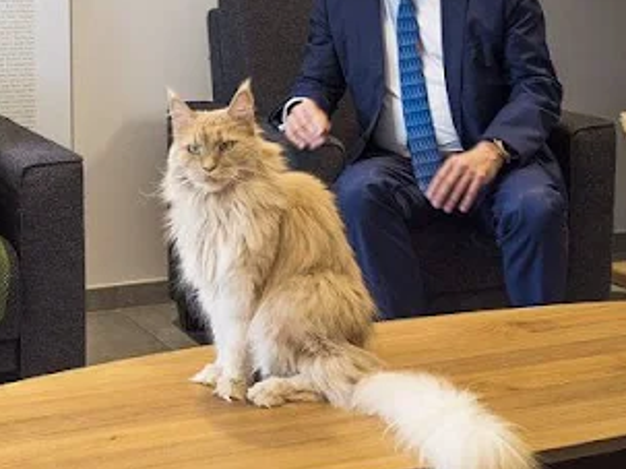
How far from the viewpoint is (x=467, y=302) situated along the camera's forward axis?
3.20 m

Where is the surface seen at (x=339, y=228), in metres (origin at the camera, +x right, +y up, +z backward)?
(0.03, 0.01, -2.02)

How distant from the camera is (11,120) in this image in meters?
3.24

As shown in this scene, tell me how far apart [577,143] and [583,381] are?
3.96 feet

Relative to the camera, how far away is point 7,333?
2.73 metres

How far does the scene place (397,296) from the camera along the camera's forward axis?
296 centimetres

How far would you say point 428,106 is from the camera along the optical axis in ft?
10.1

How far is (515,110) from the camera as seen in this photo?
3013 mm

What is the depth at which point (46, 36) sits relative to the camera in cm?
352

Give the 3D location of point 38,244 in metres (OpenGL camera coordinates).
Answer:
(-0.49, -0.02, -2.72)

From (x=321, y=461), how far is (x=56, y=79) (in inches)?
79.7

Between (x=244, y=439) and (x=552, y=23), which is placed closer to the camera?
(x=244, y=439)

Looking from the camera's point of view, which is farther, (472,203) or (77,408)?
(472,203)

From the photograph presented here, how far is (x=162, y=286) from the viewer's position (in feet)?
12.5

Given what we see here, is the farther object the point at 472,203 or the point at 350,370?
the point at 472,203

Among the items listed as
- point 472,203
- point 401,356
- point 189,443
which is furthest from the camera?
point 472,203

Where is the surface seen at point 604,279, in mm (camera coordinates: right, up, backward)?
(599, -93, -3205)

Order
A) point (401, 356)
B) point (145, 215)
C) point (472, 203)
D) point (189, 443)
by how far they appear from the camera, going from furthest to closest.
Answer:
point (145, 215) → point (472, 203) → point (401, 356) → point (189, 443)

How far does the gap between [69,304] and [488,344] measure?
2.99ft

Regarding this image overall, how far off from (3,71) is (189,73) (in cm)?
47

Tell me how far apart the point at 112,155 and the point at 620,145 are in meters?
1.55

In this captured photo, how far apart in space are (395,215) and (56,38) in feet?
3.39

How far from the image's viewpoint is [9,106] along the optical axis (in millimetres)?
3526
